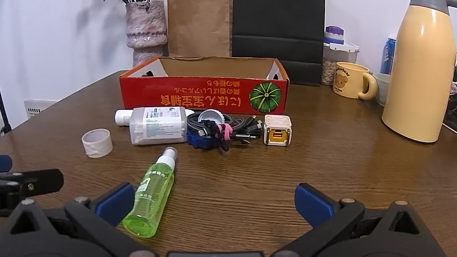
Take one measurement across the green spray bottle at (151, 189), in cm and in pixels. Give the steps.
True size: about 3.2 cm
Opposite edges: (139, 184), (168, 198)
Size in pixels = sqrt((168 - 139)^2 + (198 - 184)^2) = 32 px
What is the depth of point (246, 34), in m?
0.637
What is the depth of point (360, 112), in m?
0.475
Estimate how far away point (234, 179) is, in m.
0.287
